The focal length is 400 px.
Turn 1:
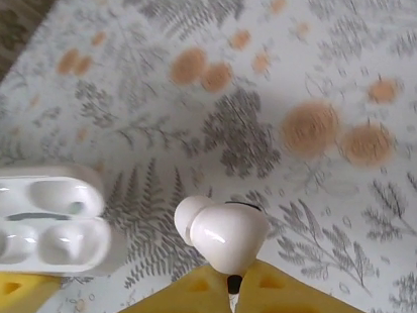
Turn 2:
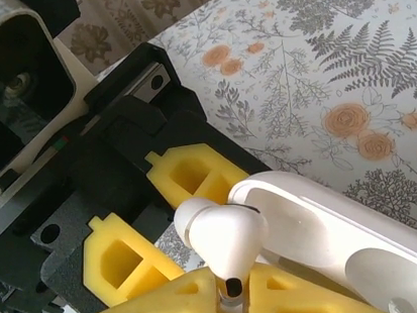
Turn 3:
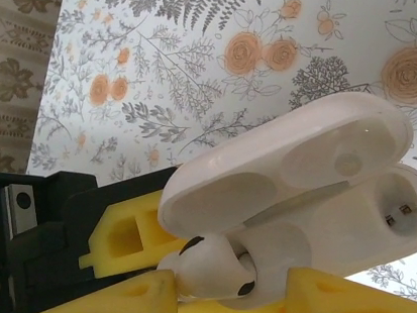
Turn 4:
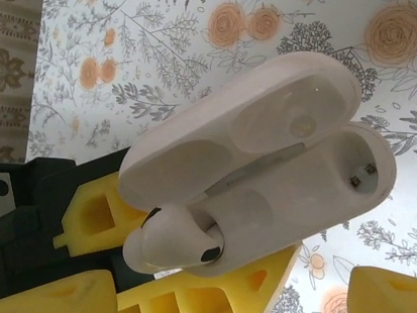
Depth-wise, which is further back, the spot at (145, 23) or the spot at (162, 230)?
spot at (145, 23)
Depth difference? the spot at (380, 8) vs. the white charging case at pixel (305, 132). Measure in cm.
16.5
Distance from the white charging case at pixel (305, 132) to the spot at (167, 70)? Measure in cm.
31.9
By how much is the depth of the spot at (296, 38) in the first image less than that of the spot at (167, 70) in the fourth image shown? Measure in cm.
8.8
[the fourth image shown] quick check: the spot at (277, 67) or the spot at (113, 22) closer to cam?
spot at (277, 67)
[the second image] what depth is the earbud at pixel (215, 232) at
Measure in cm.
8.5
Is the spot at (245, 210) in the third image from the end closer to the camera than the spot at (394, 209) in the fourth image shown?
yes
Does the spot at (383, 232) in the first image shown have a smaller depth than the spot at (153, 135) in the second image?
no
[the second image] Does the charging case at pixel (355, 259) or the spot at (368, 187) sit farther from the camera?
spot at (368, 187)
